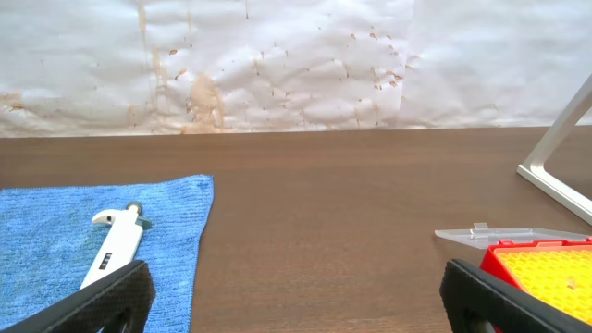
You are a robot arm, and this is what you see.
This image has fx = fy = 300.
Question: If the hand keeps moving straight where it points, how far until the fingertips are level with the cloth at <52, 240>? In cm, please. A rough figure will do. Return JSON.
Answer: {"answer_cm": 18}

Question: Looking at the image, is the cloth at <52, 240> situated on the gripper's left or right? Return JSON.
Answer: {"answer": "left"}

